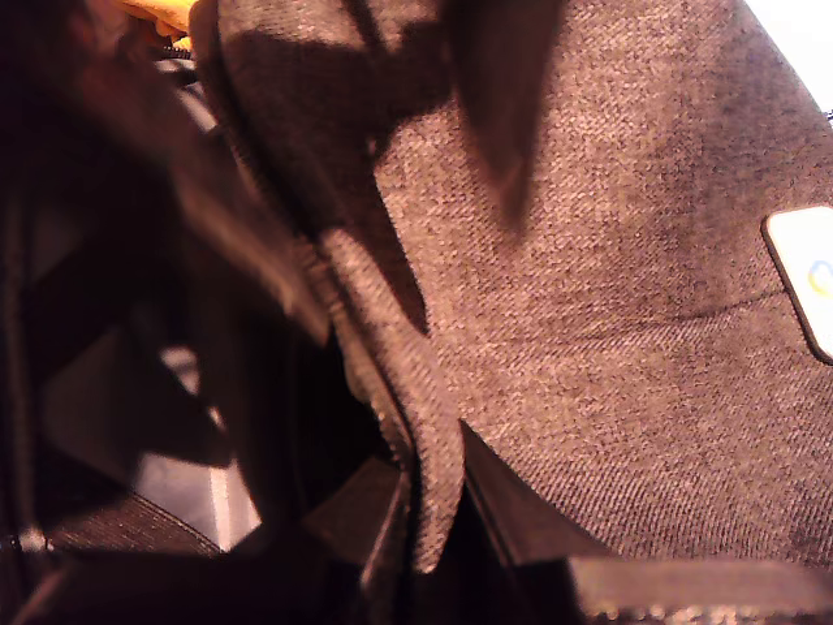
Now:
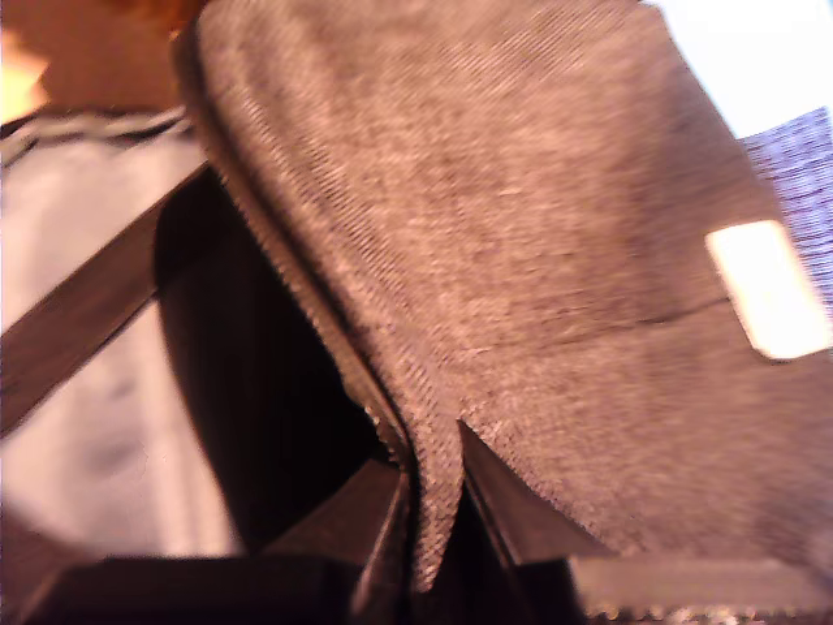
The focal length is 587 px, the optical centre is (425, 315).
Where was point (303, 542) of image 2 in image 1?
on the gripper
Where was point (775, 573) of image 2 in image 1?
on the gripper
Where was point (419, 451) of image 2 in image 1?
moved
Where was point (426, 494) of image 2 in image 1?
moved
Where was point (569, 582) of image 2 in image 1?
on the gripper
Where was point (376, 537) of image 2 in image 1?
on the gripper
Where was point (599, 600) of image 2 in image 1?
on the gripper
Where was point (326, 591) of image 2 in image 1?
on the gripper
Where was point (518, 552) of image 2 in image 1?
on the gripper
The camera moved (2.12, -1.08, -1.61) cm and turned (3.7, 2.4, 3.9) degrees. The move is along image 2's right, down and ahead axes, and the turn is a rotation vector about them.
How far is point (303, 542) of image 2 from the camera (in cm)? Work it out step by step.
Same point in image 1: it moves with the camera, so can't triangulate
Depth ≈ 8.1 cm
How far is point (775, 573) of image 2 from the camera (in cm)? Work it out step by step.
Same point in image 1: it moves with the camera, so can't triangulate
Depth ≈ 5.6 cm
